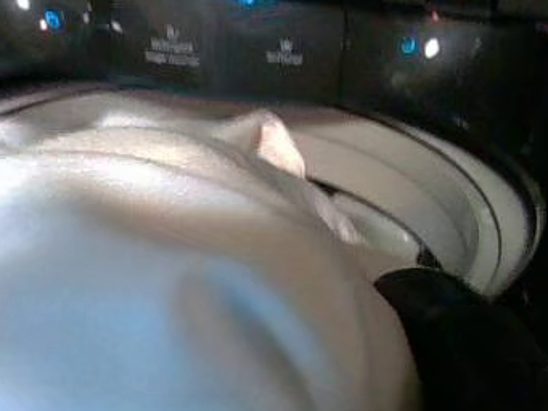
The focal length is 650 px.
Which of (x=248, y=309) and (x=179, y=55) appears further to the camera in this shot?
(x=179, y=55)

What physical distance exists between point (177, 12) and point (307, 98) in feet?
0.399

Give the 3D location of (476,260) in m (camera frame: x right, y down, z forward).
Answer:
(0.151, 0.042, 0.490)

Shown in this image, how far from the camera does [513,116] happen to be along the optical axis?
0.498m

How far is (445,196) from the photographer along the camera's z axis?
51.0cm

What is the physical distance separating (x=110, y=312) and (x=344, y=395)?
25 mm

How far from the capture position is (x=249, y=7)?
0.498 metres

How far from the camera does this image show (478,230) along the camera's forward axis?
498mm

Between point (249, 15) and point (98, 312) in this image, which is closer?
point (98, 312)

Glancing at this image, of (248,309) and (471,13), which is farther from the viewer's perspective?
(471,13)

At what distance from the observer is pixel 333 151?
51.7cm

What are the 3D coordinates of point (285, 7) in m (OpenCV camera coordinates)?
(0.008, -0.148, 0.495)

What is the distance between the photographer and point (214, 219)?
72 mm

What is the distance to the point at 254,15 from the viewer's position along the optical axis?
50.1 centimetres

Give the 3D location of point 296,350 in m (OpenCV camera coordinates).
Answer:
(0.002, 0.015, 0.065)

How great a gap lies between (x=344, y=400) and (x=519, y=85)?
0.474 m

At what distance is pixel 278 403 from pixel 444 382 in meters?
0.018

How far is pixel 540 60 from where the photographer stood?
48.3 centimetres

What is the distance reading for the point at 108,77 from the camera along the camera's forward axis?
539 mm

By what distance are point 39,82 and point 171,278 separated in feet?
1.669
